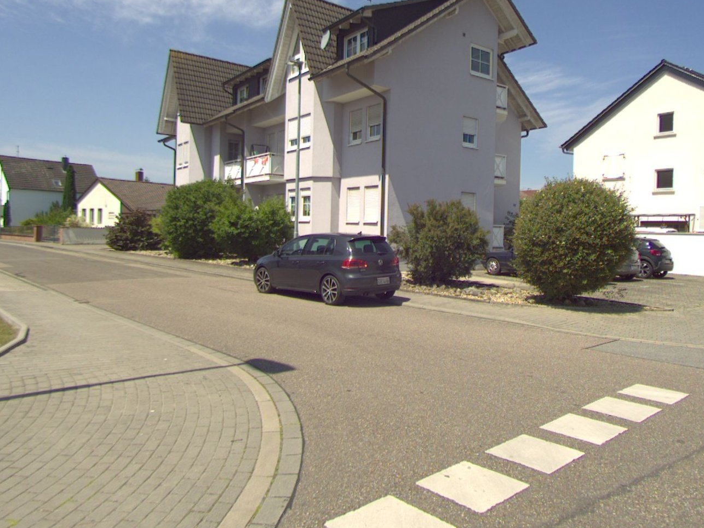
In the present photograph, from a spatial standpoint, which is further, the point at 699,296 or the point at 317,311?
the point at 699,296

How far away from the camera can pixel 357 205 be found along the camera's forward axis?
20377 mm

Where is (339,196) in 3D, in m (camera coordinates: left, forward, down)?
(0.46, 21.18, -2.54)

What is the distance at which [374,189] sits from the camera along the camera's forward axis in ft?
63.8

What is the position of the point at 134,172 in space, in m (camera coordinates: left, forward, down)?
(19.88, 50.08, -8.10)

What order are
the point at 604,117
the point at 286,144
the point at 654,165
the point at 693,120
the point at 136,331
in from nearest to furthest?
the point at 136,331
the point at 286,144
the point at 693,120
the point at 654,165
the point at 604,117

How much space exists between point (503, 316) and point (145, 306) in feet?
22.5

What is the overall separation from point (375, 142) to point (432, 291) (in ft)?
25.2

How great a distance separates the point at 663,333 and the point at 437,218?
658 cm

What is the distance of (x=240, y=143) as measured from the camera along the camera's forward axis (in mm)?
28683

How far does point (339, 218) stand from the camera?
835 inches

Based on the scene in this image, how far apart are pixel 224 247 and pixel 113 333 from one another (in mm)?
16786

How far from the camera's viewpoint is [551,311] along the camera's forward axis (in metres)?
10.6

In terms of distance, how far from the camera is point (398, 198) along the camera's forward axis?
746 inches

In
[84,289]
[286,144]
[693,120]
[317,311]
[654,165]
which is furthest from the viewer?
[654,165]

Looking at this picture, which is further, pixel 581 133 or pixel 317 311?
pixel 581 133

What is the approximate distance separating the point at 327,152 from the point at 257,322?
1280 cm

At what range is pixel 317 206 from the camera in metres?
21.1

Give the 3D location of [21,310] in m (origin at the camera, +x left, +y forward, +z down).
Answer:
(5.57, 9.42, 0.75)

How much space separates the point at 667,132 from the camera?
27239 mm

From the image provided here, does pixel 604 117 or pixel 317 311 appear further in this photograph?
pixel 604 117

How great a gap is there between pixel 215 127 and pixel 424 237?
18060 millimetres

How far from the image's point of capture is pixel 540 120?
2527 cm
